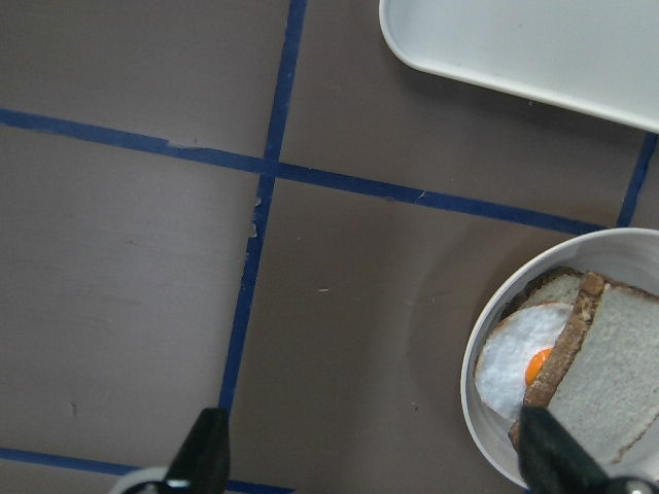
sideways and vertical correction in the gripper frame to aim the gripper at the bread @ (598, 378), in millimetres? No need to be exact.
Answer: It's 153 mm to the right and 37 mm down in the gripper's frame.
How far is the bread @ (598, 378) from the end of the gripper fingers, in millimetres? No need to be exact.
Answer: That's about 205 mm.
